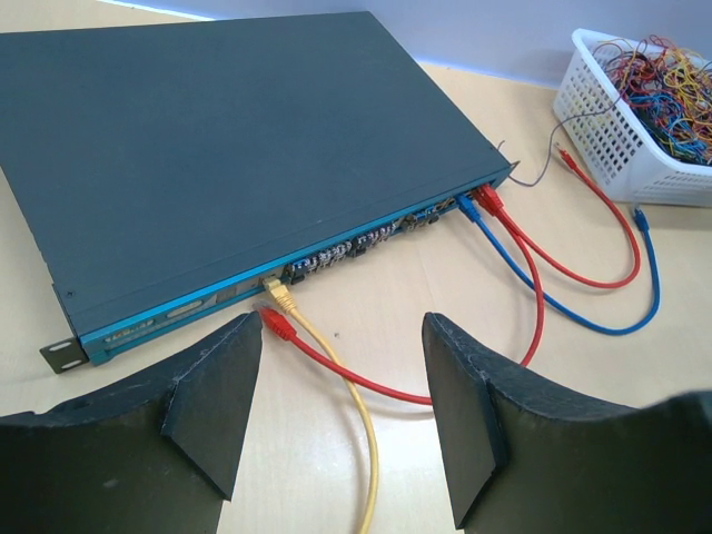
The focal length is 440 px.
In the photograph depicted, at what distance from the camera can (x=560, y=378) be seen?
410 mm

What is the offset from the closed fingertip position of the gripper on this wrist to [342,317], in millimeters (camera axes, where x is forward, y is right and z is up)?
(221, -9, -21)

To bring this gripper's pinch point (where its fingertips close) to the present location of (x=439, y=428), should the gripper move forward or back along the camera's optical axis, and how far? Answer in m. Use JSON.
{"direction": "back", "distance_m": 0.022}

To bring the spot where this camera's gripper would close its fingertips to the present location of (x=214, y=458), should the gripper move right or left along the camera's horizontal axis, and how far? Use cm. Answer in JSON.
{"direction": "left", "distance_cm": 2.9}

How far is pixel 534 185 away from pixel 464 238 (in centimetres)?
16.4

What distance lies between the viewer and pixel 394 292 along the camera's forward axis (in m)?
0.40

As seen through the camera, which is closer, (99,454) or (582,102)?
(99,454)

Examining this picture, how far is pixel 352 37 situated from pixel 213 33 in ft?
0.55

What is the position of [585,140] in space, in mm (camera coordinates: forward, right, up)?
(603, 316, 185)

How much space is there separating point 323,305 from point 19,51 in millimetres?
323

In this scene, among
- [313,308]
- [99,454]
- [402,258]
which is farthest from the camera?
[402,258]

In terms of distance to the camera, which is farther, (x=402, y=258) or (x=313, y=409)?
(x=402, y=258)

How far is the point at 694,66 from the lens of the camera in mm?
664

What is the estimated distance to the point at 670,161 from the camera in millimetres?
482

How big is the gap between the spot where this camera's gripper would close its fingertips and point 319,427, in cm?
19.5

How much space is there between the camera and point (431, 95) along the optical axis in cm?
50.9

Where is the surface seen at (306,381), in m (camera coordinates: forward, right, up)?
(0.332, -0.040, -0.082)

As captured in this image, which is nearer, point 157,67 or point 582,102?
point 157,67

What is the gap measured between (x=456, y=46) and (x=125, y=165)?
1.639ft

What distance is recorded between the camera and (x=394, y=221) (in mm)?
399

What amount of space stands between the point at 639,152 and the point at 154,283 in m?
0.54

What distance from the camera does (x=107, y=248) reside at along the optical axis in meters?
0.29

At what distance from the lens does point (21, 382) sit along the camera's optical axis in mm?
273

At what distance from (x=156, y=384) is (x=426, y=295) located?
34.2 centimetres

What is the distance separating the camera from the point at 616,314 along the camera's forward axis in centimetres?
48.0

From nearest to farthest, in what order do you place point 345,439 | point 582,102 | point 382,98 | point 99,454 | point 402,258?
point 99,454 → point 345,439 → point 402,258 → point 382,98 → point 582,102

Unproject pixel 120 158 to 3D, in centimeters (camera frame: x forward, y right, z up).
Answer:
(33.0, -18.2, 8.8)
